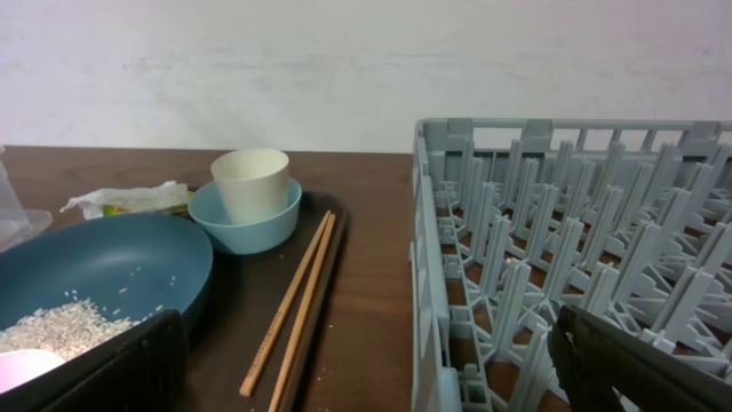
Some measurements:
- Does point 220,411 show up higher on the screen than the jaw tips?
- No.
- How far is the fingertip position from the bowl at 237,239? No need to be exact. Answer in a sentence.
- From the fingertips, the distance to the bowl at 237,239 comes to 12 inches.
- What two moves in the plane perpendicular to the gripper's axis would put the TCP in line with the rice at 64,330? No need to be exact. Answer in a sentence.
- In the gripper's own frame, pointing the fingers straight at the rice at 64,330 calls for a shift of 10 inches to the left and 6 inches down.
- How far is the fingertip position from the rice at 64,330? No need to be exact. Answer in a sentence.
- From the fingertips, the distance to the rice at 64,330 comes to 13 inches.
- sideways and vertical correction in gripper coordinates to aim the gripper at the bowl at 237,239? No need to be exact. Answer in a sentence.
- To line the gripper up with the bowl at 237,239 in its own frame, it should move 5 inches to the left and 4 inches down.
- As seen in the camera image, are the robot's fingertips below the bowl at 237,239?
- Yes.
